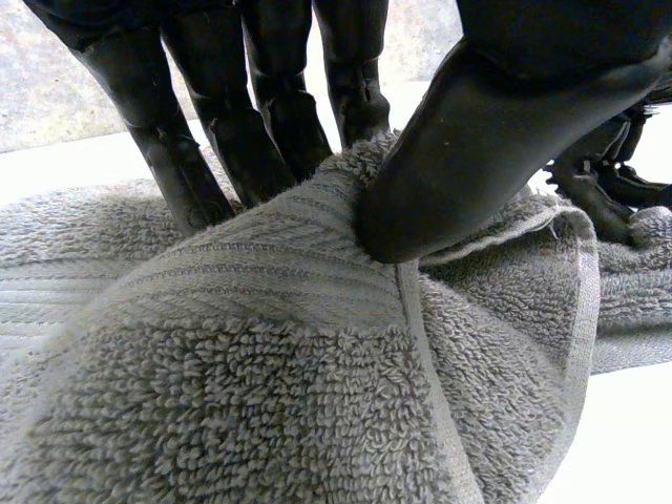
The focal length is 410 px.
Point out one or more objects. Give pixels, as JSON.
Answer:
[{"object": "towel", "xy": [274, 347]}]

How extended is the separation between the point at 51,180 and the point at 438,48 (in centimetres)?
86.3

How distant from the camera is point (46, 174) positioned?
1.612 ft

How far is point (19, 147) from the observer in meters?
0.597

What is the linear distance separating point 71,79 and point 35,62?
45 millimetres

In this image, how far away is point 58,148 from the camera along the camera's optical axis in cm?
59.9

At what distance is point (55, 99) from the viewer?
1.970 feet

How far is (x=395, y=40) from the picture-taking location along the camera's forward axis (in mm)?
900

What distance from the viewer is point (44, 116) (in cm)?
60.0

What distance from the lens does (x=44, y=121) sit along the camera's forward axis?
1.978 ft

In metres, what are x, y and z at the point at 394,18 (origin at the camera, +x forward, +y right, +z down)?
(0.877, 0.123, -0.509)

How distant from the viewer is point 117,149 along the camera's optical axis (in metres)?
0.575

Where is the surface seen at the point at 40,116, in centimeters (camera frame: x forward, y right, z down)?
(59.8, -43.4, -20.5)

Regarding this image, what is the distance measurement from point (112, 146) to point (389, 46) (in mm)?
612

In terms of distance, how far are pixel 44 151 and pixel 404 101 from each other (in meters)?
0.590
